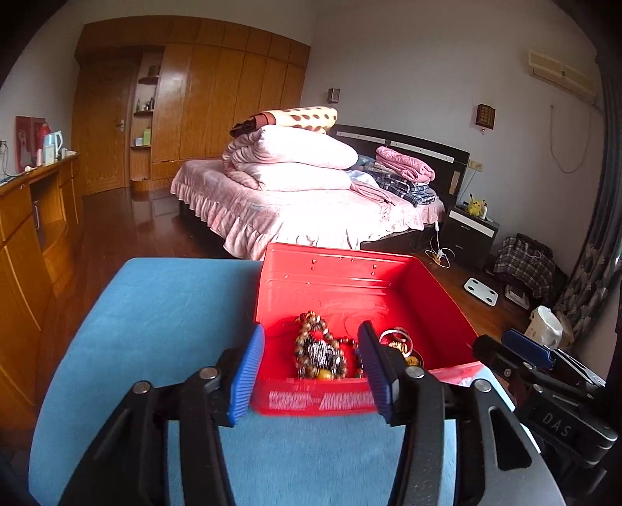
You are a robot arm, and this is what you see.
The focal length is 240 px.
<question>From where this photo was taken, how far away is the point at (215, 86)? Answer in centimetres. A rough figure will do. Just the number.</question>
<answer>237</answer>
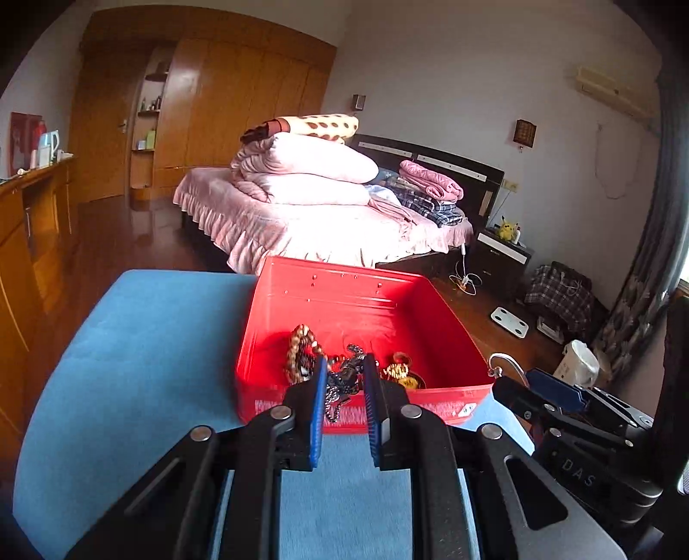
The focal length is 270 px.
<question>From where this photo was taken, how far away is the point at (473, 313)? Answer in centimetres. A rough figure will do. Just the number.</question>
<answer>163</answer>
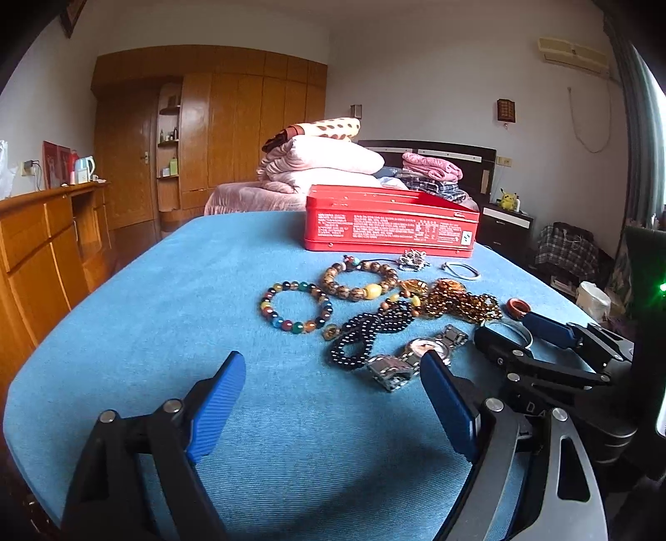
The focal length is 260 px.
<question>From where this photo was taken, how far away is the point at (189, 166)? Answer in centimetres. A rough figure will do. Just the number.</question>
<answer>269</answer>
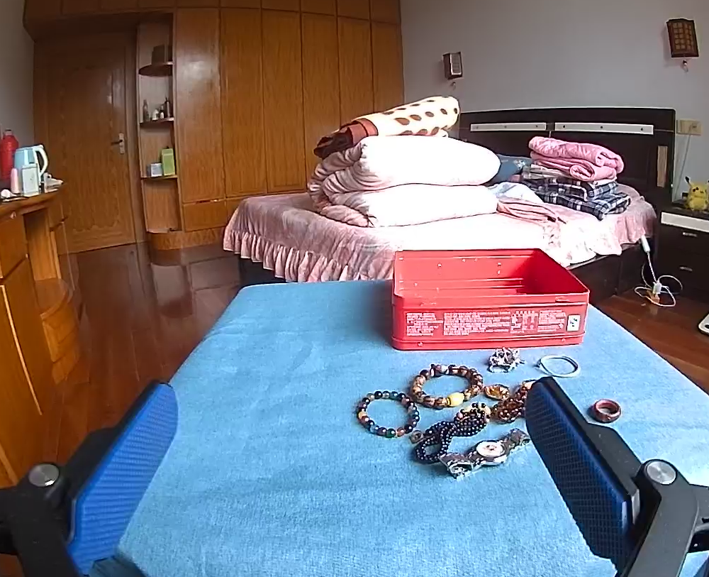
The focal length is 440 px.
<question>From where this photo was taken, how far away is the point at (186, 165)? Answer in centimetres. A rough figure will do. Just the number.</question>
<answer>333</answer>
